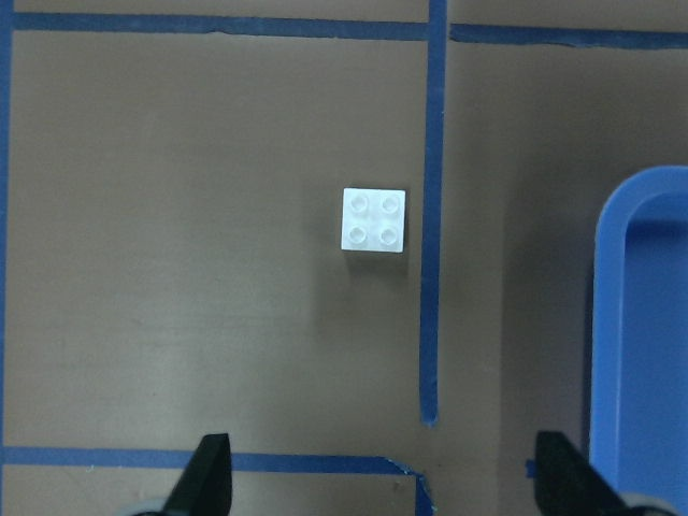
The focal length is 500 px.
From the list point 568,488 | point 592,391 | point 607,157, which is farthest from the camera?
point 607,157

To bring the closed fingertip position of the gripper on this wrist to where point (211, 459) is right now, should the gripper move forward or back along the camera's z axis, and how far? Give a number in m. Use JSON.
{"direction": "back", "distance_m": 0.033}

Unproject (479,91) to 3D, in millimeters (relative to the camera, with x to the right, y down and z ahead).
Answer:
(73, -93, 275)

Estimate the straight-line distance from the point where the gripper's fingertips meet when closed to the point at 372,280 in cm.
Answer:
12.5

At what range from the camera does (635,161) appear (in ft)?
0.899

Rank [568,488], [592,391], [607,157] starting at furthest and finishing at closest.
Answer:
1. [607,157]
2. [592,391]
3. [568,488]

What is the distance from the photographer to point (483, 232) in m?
0.275

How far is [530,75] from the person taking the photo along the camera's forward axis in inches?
10.79

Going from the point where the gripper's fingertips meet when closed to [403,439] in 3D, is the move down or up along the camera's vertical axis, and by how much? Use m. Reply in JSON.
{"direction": "down", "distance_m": 0.042}

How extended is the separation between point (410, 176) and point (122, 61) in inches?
6.74

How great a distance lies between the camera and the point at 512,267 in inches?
10.84

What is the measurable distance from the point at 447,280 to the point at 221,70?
0.170 meters

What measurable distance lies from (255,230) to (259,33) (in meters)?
0.108

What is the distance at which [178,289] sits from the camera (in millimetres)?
277

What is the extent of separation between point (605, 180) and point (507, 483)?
17.6cm

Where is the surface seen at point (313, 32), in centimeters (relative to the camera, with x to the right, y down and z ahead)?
(-1.8, -12.5, 27.5)

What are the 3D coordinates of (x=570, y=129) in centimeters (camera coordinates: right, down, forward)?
(12.3, -7.2, 27.4)

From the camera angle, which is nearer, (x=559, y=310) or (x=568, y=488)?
(x=568, y=488)

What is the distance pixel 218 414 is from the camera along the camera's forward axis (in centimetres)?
27.8

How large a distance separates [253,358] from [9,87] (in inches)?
7.96

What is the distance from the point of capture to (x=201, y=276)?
10.89 inches

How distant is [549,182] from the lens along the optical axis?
0.274m

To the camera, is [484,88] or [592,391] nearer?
[592,391]

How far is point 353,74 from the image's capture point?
0.275 metres

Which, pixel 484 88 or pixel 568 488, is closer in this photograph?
pixel 568 488

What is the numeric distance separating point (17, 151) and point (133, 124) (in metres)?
0.066

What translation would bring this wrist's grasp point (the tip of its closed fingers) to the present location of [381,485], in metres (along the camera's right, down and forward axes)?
(0.007, 0.068, 0.118)
